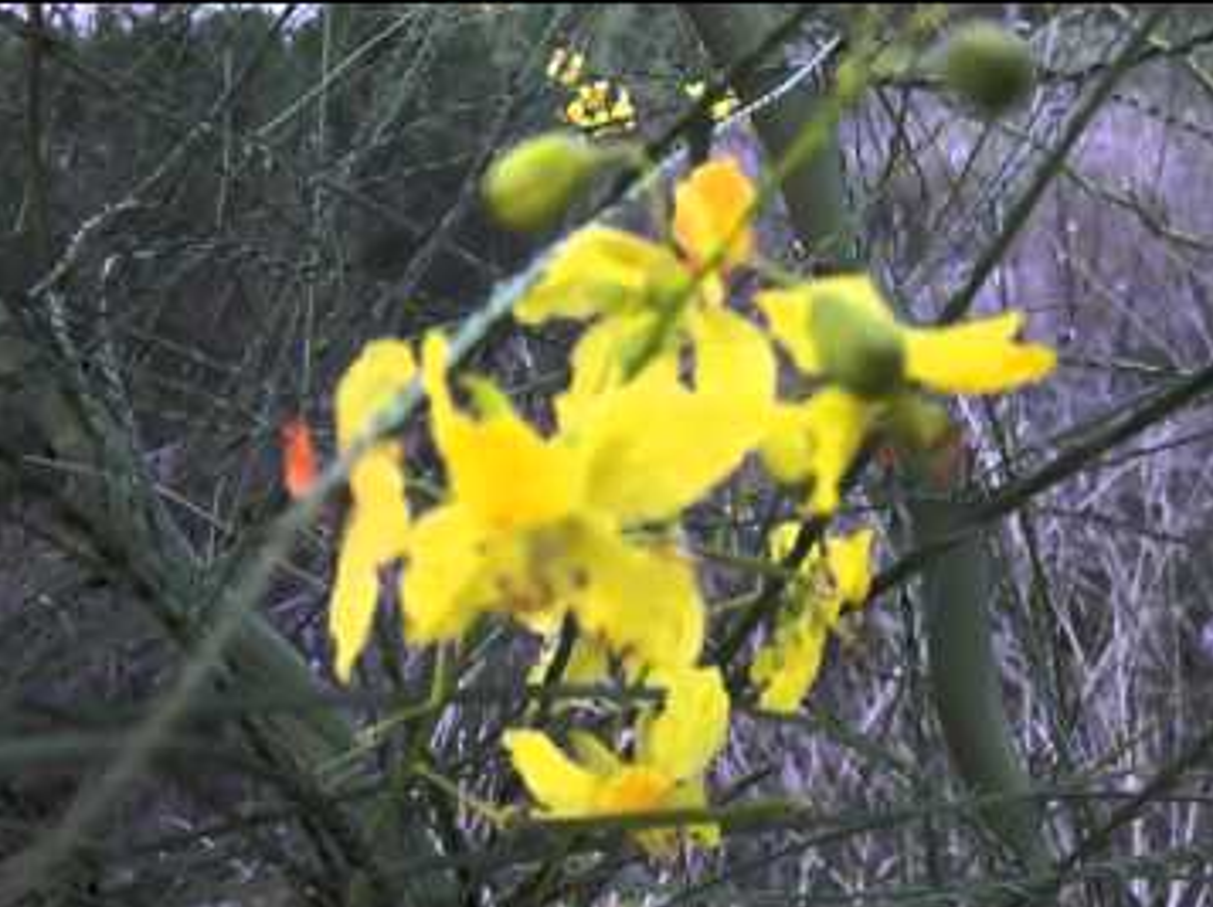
Prompt: distance camera the spot at pixel (555, 555)
Give it in inches. Round it. Number only.
Response: 7

Prompt: How far back from the lens is the yellow flower near (572, 514), in inches? Round it. Number only.
Response: 6

Prompt: Less than 20 in between the lens and the yellow blossom on branch near (368, 497)? Reply YES or NO.
Response: YES

Prompt: What's the depth of the flower cluster near (643, 480) in this frame, in inches? Round it. Number only.
Response: 6

Prompt: How far from the camera would you say the spot at pixel (681, 443) is, in inches? Round it. Number only.
Response: 6

